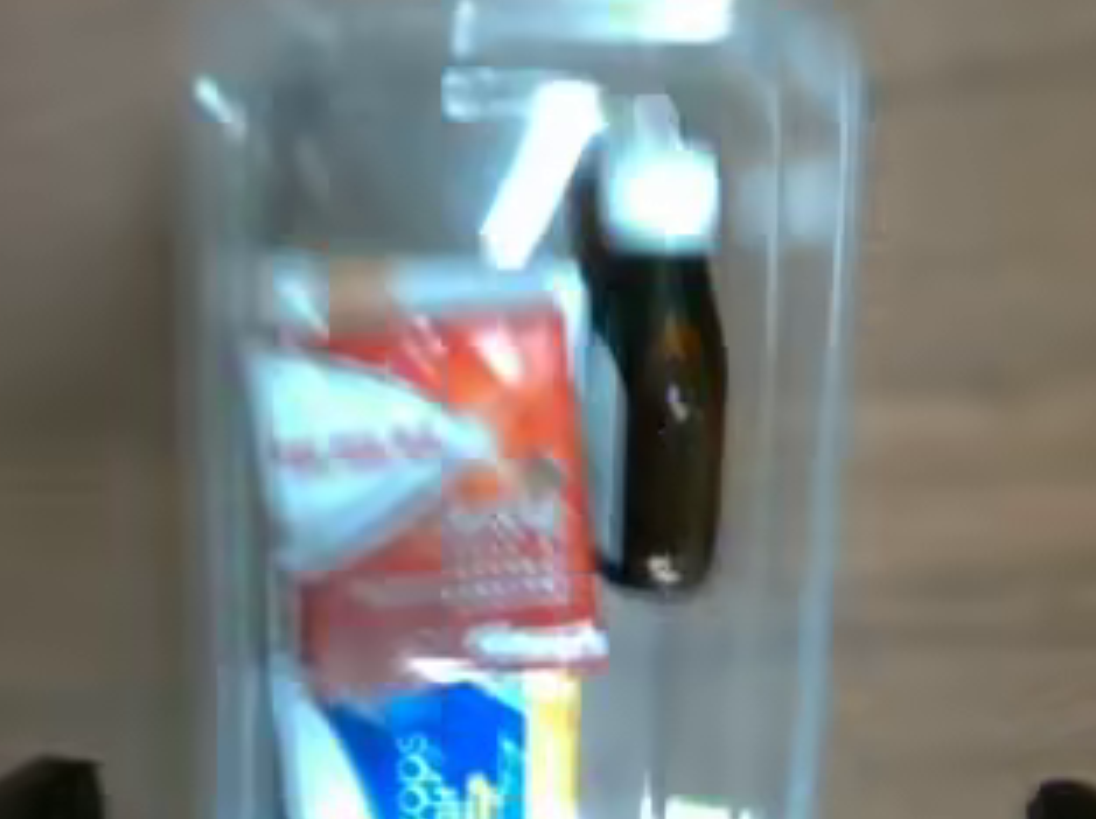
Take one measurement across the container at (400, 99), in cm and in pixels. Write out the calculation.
Actual size ≈ 18.9 cm
Edge pixels: (201, 507), (838, 507)
Size in pixels = 838 - 201 = 637 px
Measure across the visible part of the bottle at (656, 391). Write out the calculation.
Actual size ≈ 13.6 cm
Edge pixels: (649, 99), (661, 592)
Size in pixels = √((661 - 649)² + (592 - 99)²) = 493 px
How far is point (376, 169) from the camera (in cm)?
30.9
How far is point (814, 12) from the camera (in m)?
0.32
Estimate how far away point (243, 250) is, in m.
0.31
